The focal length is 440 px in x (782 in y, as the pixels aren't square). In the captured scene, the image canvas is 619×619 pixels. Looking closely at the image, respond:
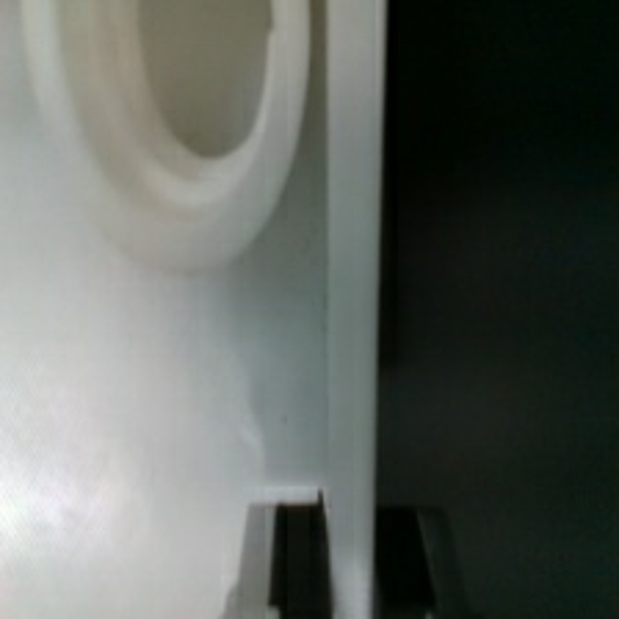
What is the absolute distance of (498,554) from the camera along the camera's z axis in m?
0.138
